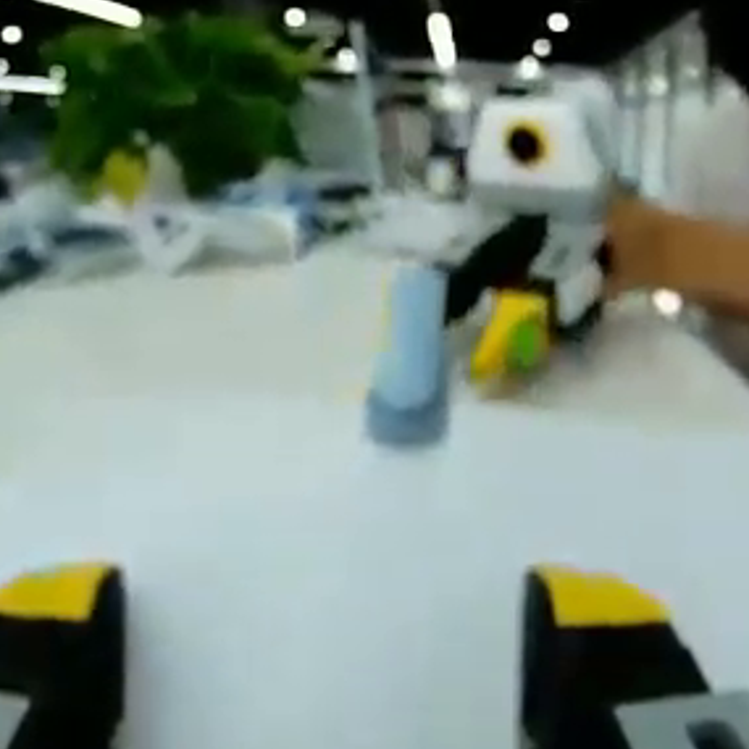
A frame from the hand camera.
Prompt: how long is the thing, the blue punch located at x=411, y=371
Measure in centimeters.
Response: Looks like 7 cm.

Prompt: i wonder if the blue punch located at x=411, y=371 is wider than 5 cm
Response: Nope.

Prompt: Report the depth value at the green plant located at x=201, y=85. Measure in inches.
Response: Somewhere near 19 in.

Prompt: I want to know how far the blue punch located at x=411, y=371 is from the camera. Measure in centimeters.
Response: It's roughly 19 cm from the lens.

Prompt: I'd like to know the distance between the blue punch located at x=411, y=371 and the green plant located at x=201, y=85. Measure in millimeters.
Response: Just about 396 mm.

